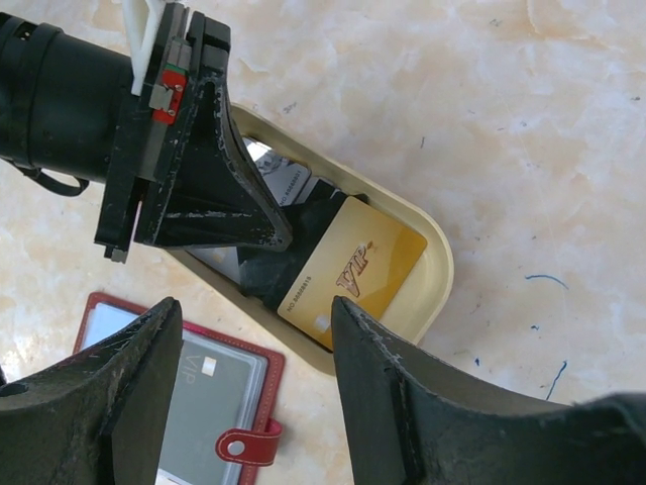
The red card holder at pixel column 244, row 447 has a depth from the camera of twenty-five centimetres.
